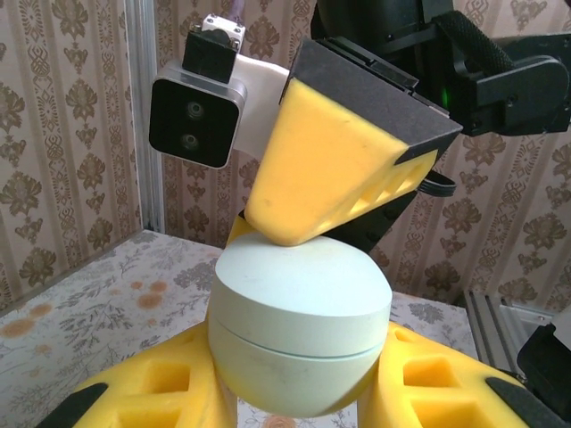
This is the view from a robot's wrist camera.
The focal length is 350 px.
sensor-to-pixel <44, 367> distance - 447 mm.
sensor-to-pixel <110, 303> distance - 569 mm.
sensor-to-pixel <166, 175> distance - 825 mm.
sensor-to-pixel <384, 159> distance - 82 mm.
